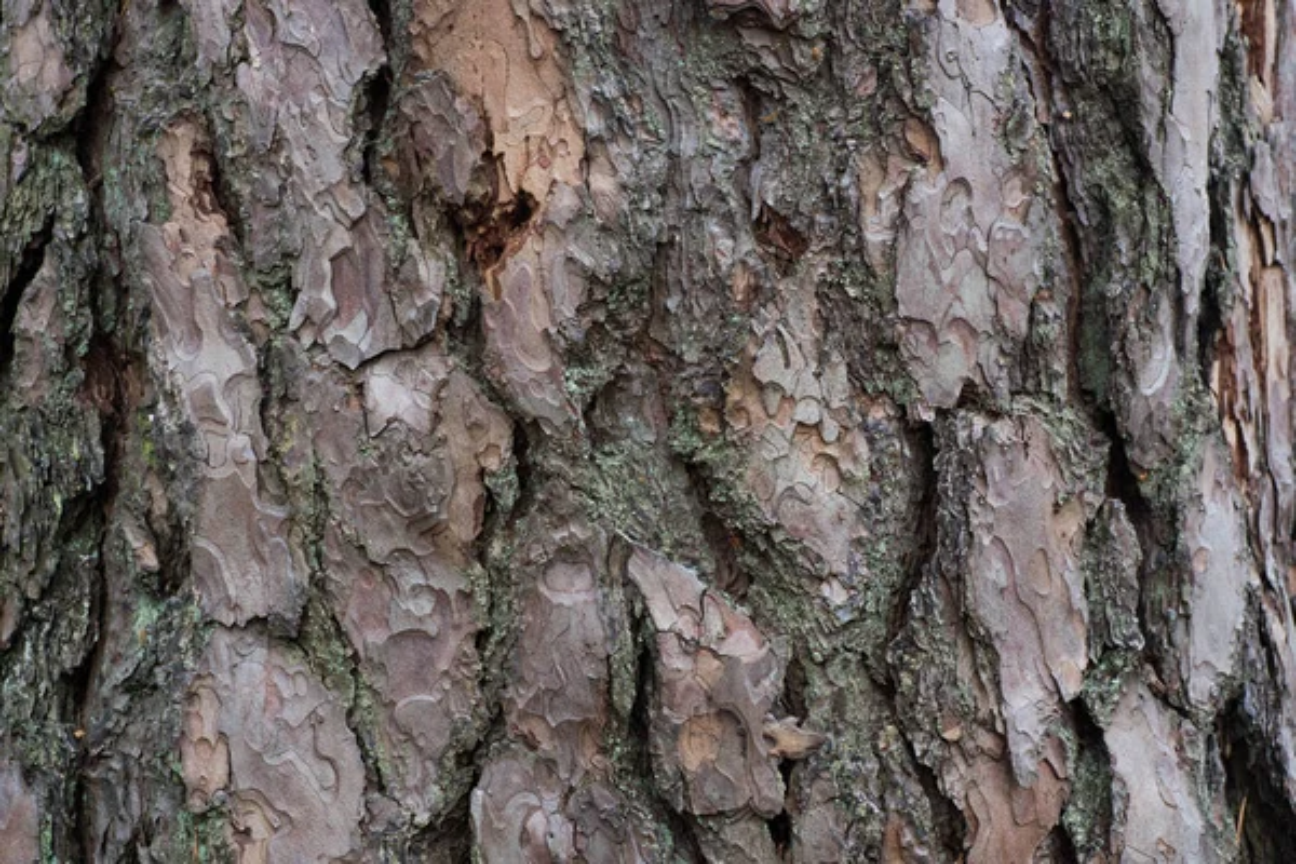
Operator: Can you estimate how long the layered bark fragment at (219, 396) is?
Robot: 0.170 m
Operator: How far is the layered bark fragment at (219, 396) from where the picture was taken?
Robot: 0.670 m
